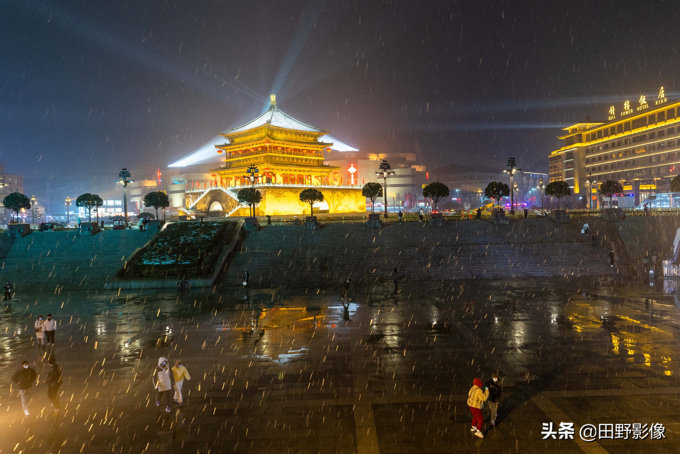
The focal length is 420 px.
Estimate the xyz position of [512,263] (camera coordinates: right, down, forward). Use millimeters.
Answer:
(11110, 2353, 26797)

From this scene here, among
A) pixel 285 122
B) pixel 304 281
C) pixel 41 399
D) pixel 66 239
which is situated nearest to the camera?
pixel 41 399

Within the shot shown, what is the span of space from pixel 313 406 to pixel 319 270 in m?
17.5

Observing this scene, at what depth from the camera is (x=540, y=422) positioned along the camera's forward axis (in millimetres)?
7906

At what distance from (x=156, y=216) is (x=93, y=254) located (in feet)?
72.1

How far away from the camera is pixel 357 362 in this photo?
1130cm

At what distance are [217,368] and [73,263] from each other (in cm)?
2220

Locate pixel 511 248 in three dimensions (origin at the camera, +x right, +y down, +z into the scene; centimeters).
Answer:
(1170, 148, 2847)

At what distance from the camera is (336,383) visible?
32.5 ft

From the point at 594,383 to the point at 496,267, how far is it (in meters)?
17.4

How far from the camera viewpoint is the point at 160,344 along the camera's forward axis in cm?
1316

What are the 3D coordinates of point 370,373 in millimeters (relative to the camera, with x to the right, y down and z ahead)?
(759, 3685, 10484)

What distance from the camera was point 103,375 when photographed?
10.7 meters

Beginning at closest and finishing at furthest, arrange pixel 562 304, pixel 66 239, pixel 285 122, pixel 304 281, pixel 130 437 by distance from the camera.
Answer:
1. pixel 130 437
2. pixel 562 304
3. pixel 304 281
4. pixel 66 239
5. pixel 285 122

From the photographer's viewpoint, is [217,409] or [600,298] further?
[600,298]

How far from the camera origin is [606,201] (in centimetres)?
3909

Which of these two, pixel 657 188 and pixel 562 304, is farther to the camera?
pixel 657 188

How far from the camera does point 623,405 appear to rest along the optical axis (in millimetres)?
8477

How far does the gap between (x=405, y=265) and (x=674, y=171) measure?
6469 cm

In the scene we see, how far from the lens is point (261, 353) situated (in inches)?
479

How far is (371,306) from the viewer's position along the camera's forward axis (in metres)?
18.3

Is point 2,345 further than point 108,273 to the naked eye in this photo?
No

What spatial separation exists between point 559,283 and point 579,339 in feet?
36.6
